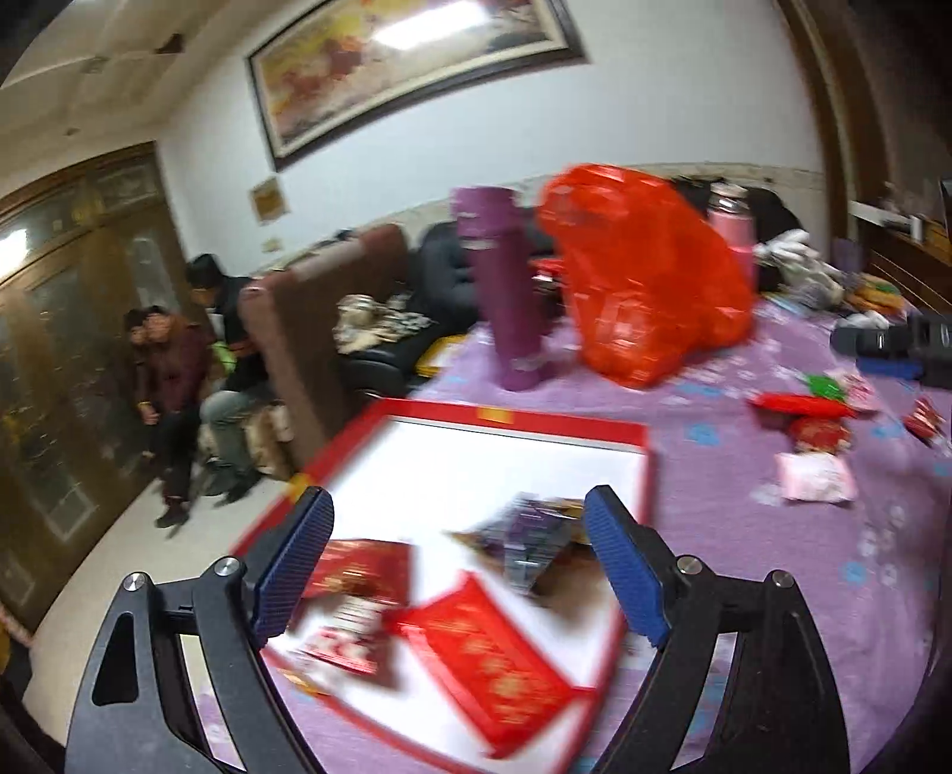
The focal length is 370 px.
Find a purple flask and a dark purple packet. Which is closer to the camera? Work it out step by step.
Purple flask: at (506, 286), depth: about 35.2 cm
Dark purple packet: at (529, 542), depth: about 17.6 cm
Compare the depths: 17.6 < 35.2
Closer: dark purple packet
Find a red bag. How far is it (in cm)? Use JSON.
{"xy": [643, 268], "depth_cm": 32.9}
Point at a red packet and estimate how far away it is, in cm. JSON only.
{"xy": [493, 655], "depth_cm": 14.8}
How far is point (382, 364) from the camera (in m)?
1.30
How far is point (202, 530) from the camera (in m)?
1.42
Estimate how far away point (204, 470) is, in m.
1.88
